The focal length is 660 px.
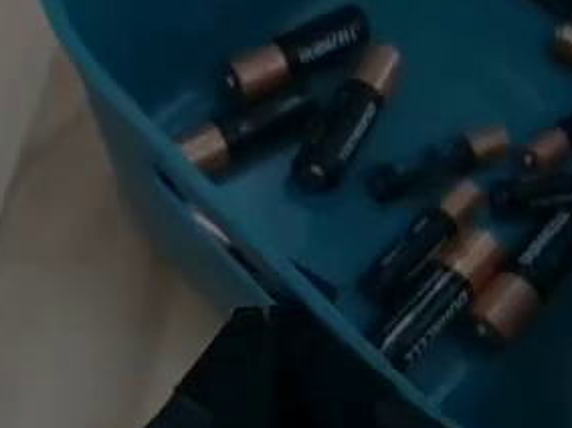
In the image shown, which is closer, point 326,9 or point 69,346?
point 69,346

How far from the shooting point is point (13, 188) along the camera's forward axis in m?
0.178

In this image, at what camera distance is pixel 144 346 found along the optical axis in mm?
169

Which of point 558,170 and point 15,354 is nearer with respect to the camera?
point 15,354

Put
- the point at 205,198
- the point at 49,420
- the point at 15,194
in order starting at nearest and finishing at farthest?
the point at 205,198 → the point at 49,420 → the point at 15,194

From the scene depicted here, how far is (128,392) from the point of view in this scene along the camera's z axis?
0.163 m

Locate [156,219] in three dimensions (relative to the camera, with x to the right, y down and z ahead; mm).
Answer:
(-32, 1, 158)

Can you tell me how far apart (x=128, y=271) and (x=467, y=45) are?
135 millimetres

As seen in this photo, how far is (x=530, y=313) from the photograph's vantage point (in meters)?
0.189

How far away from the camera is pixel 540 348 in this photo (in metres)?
0.187

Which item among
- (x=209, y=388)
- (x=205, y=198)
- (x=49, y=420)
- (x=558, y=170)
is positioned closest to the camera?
(x=209, y=388)

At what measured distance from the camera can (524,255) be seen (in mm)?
195

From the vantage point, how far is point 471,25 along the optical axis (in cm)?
23.2

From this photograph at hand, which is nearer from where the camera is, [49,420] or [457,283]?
[49,420]

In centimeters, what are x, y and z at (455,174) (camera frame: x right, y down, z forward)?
(4.9, -1.2, 20.6)

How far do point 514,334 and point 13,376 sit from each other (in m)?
0.131

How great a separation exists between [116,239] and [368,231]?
0.235 ft

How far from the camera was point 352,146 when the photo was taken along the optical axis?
0.643ft

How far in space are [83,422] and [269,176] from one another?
0.280 ft

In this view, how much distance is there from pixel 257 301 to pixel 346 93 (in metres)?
0.085

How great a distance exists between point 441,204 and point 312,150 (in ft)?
0.132

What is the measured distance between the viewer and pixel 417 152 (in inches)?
8.16

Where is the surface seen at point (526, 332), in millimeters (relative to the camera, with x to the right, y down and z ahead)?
(64, 32, 190)
